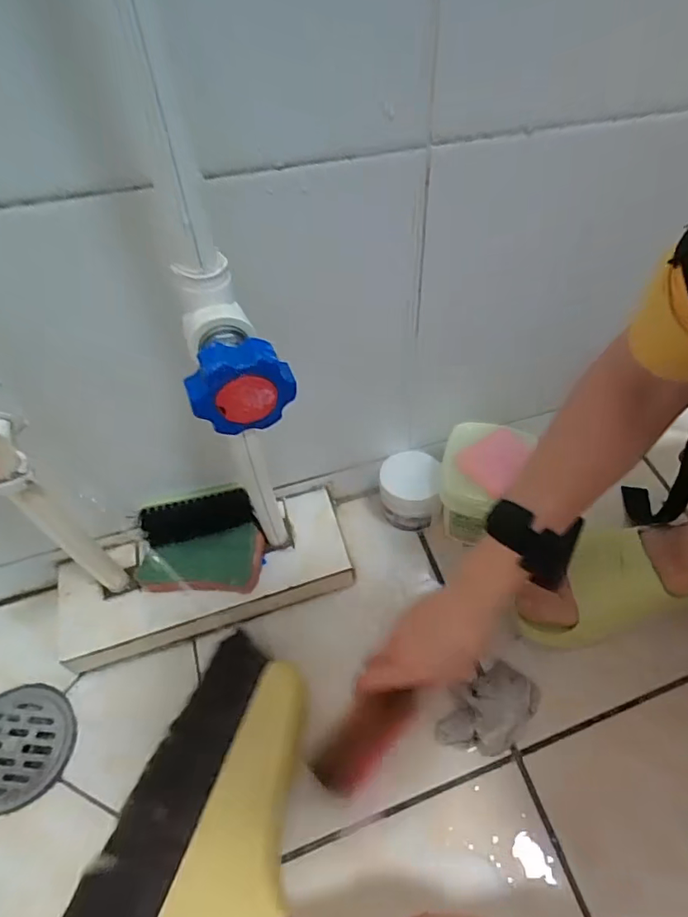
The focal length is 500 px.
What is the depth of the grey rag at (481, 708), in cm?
44.9
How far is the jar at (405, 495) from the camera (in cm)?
54.2
